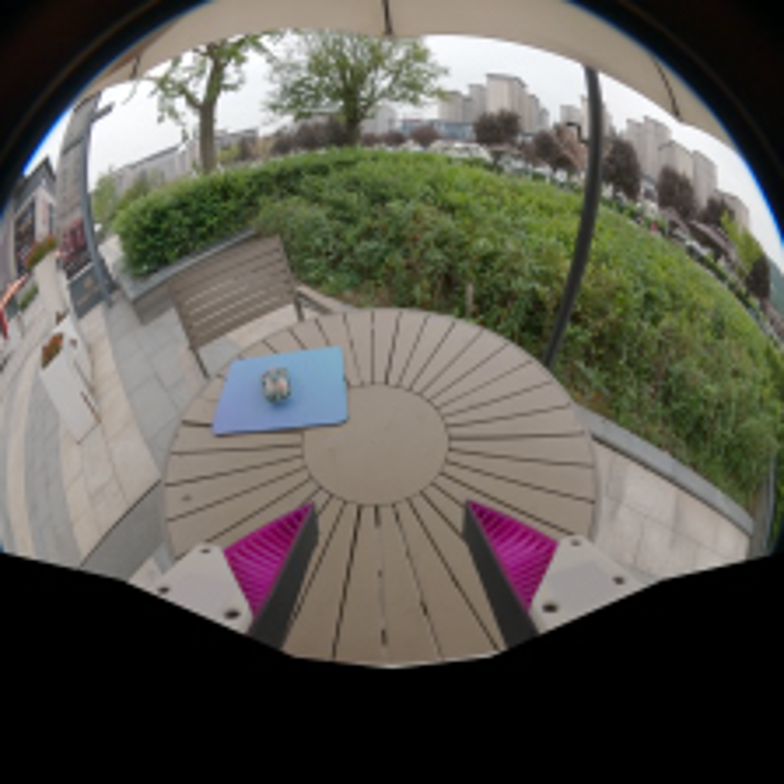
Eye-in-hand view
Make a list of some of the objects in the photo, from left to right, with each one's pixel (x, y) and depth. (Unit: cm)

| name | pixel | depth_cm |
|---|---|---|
| brown wooden chair | [250, 274] | 100.8 |
| small metallic object | [274, 383] | 53.7 |
| blue mat | [320, 397] | 56.0 |

